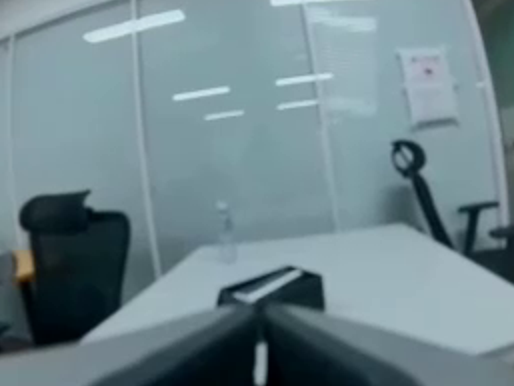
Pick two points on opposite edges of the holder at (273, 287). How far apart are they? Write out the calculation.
Physical size: about 21.2 cm
Edge pixels: (231, 284), (323, 288)
Size in the image = sqrt((323 - 231)^2 + (288 - 284)^2) = 92 px
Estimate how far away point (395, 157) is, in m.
1.41
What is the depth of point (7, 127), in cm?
188.9
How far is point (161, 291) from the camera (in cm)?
89.1
